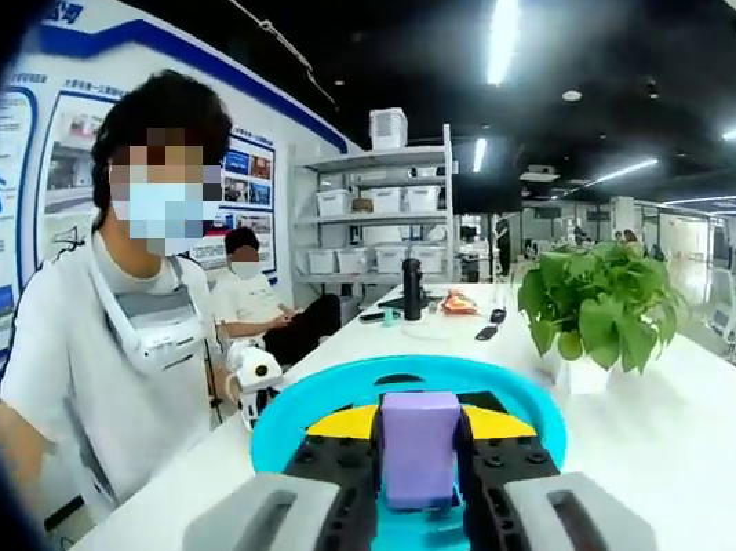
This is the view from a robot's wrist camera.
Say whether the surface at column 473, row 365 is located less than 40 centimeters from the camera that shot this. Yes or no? Yes
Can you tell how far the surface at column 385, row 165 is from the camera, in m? 2.924 meters
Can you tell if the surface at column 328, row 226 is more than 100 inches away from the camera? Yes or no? Yes
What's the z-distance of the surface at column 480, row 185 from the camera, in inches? 90.0 inches
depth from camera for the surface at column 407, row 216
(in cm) 243.5 centimeters
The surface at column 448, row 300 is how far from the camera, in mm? 1105 millimeters
